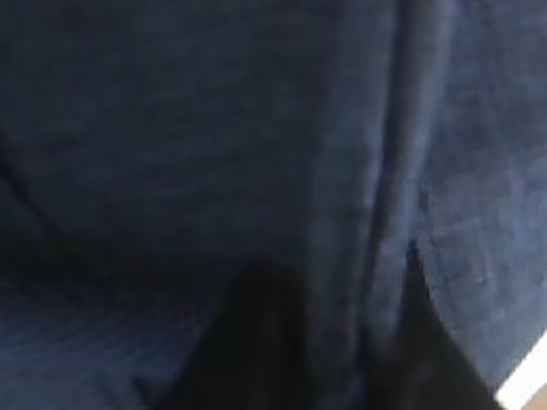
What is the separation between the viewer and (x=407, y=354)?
9.7 centimetres

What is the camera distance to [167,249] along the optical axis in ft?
0.428

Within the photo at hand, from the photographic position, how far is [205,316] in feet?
0.425

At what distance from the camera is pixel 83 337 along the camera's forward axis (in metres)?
0.132

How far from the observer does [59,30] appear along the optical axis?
12.4cm

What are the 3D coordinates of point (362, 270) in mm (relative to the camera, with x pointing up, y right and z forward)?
(-7, 9, 110)

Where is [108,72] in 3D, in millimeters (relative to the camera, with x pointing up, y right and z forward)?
(16, -20, 125)

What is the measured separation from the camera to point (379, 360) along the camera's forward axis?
9.7 cm

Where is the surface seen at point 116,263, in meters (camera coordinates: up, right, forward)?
(-0.007, -0.020, 0.133)

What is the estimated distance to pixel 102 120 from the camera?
4.98 inches

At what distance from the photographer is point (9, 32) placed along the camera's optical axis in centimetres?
12.5

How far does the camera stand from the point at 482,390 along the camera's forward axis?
3.61 inches

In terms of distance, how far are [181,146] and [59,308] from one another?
0.084 feet

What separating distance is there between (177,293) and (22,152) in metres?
0.026
